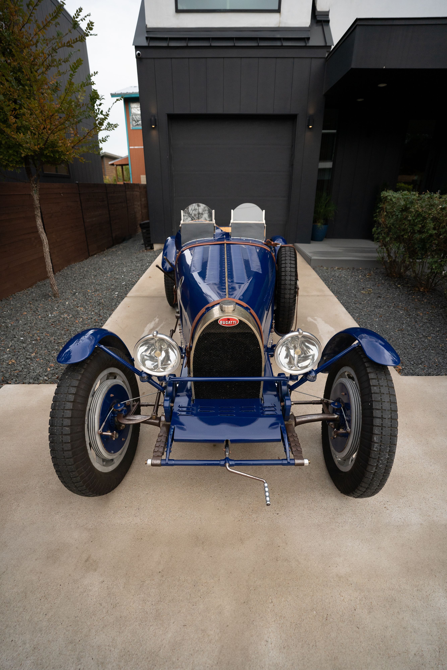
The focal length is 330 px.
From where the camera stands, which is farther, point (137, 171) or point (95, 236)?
point (137, 171)

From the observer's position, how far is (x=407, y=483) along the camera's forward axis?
2158 millimetres

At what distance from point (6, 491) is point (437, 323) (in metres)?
4.93

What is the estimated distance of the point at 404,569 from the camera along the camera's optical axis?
5.49 feet

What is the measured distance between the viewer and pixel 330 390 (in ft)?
7.46

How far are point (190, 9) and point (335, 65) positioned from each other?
327 cm

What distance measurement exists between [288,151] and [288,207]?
4.01 feet

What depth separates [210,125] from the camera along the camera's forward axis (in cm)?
754

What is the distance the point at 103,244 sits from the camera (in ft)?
28.2

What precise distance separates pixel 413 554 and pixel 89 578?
166 cm

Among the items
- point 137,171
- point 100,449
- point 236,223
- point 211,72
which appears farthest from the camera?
point 137,171

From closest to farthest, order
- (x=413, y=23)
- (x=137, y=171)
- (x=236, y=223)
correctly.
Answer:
1. (x=236, y=223)
2. (x=413, y=23)
3. (x=137, y=171)

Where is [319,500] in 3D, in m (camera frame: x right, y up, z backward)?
(0.58, -1.01, -2.02)

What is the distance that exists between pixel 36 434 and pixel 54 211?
5.12 meters

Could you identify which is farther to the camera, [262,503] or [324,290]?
[324,290]

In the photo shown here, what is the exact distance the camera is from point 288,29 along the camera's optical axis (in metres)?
6.87

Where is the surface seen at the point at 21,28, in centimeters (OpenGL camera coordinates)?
(-223, 340, -367)

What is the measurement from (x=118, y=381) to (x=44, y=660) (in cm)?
128

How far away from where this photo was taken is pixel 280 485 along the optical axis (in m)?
2.14

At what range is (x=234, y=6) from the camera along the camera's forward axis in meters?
6.82

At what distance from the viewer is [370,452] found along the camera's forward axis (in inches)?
68.8

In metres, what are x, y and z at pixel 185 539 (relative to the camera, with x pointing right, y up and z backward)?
(-0.21, -1.11, -1.80)

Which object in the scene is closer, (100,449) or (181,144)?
(100,449)
